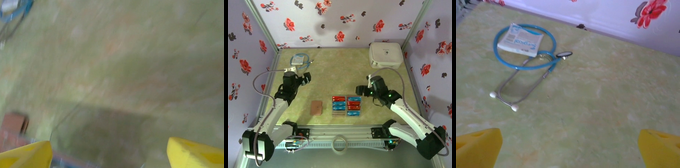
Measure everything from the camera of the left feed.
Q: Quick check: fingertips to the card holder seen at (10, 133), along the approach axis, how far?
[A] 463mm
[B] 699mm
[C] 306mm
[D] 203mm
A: D
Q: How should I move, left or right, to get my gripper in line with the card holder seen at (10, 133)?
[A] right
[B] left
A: B
